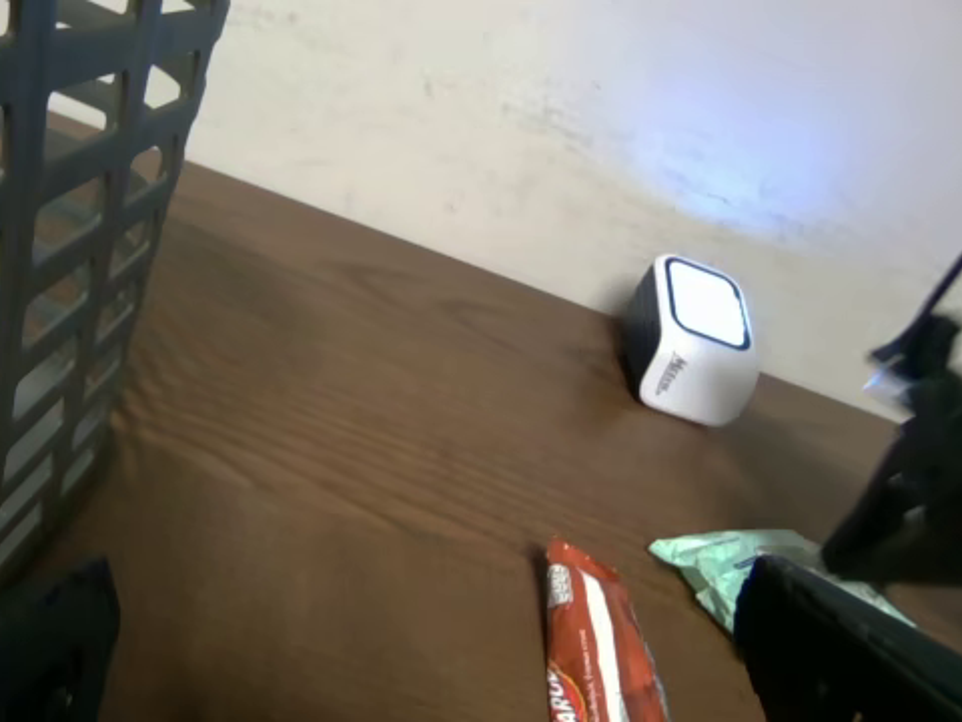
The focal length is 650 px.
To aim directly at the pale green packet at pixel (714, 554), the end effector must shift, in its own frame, down.
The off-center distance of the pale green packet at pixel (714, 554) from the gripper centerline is 16.3 cm to the right.
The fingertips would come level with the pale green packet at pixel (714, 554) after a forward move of 20.8 cm.
